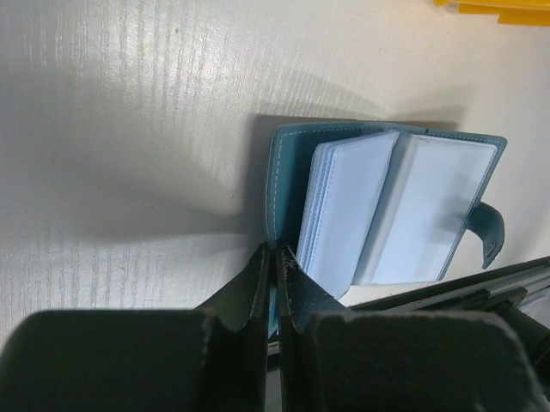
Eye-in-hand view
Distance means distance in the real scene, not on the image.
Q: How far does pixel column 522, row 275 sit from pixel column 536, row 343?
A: 5 inches
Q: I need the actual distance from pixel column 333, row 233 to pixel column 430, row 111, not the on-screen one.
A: 4 inches
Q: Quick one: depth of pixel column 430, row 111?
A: 7 inches
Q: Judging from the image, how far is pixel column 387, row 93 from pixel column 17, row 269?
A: 6 inches
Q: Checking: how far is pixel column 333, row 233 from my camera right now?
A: 6 inches
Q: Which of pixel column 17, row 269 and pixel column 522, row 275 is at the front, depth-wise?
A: pixel column 17, row 269
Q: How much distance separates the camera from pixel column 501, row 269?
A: 17 inches
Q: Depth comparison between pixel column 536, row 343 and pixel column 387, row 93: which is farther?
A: pixel column 536, row 343
